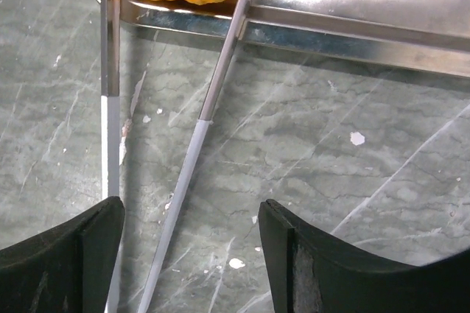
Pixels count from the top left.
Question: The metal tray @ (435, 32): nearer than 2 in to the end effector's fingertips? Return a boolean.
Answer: False

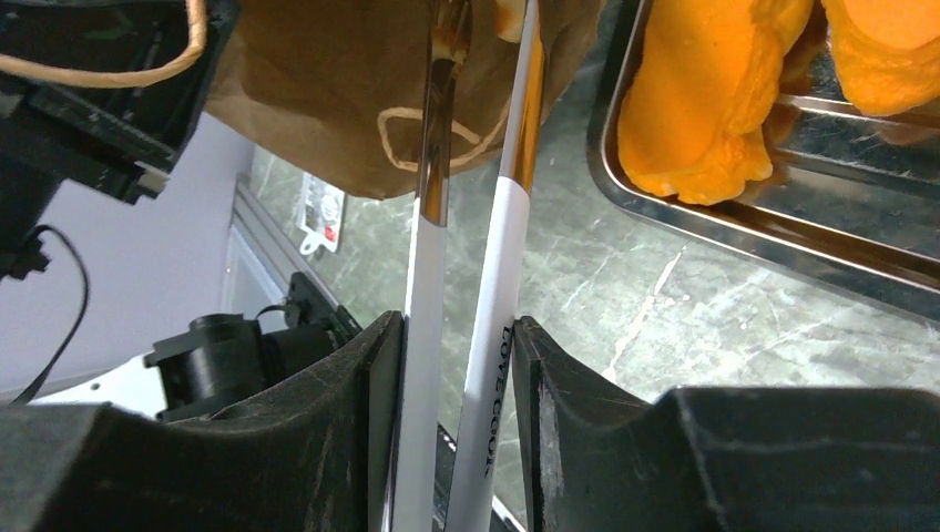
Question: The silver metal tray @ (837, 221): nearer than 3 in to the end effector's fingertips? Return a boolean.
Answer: False

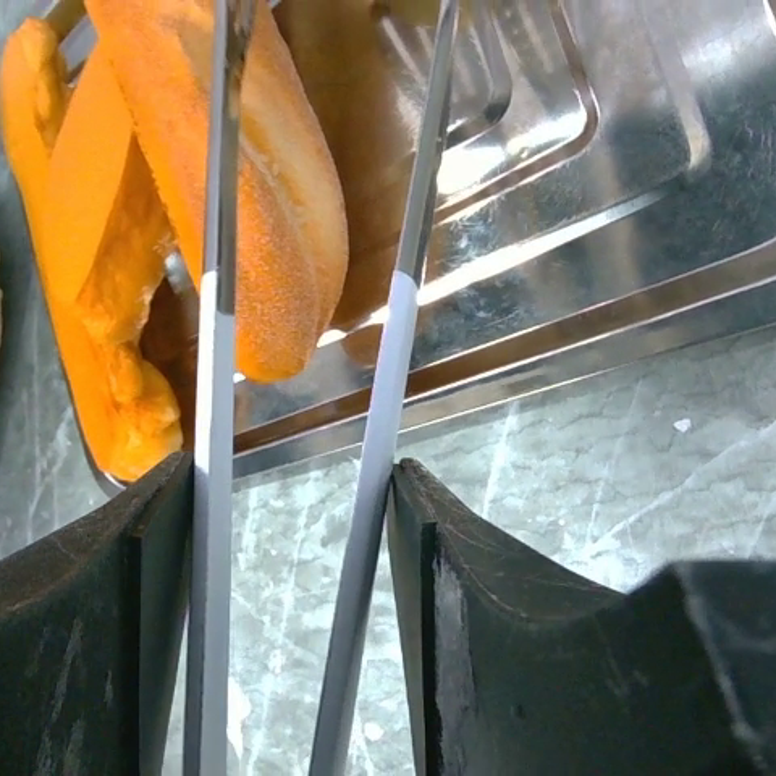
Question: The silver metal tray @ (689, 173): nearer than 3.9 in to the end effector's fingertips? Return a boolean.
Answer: False

